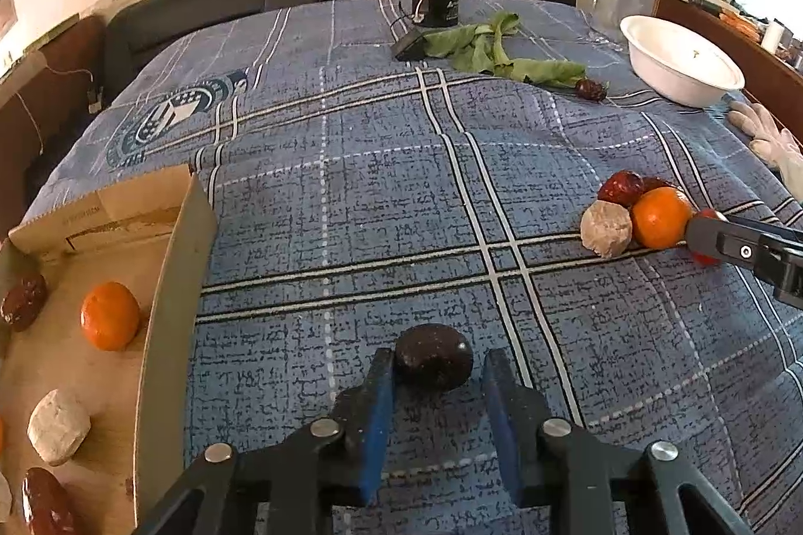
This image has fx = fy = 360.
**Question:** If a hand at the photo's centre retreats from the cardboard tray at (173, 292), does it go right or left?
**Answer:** right

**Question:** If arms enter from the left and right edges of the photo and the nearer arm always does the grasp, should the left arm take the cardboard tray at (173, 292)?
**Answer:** yes

